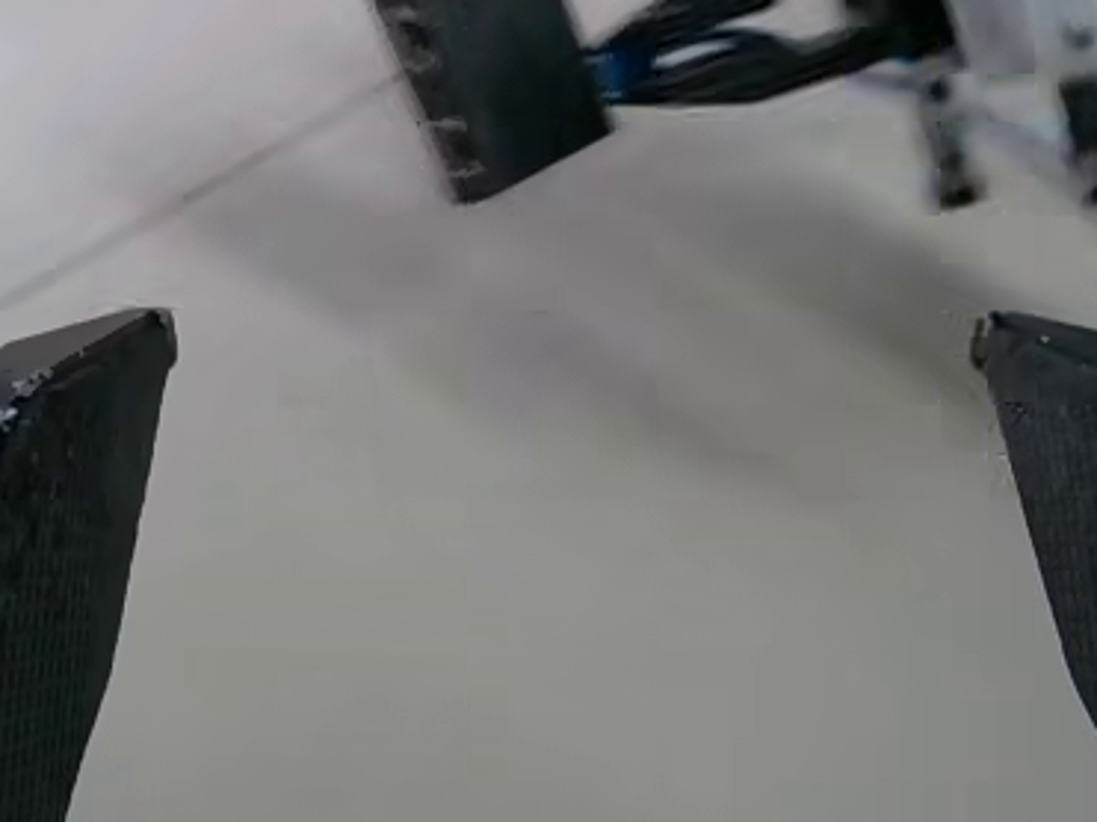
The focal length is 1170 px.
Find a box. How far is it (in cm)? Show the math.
Pixel: (492, 63)
Opposite edges: (415, 99), (576, 35)
Size in the image = √((576 − 415)² + (99 − 35)²) = 173 px
Real size ≈ 4.4 cm
Depth = focal length × real size / size in the image = 1170 × 4.4 / 173 = 29.8 cm
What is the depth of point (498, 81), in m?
0.29
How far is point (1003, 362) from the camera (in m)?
0.10
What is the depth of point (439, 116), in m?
0.30
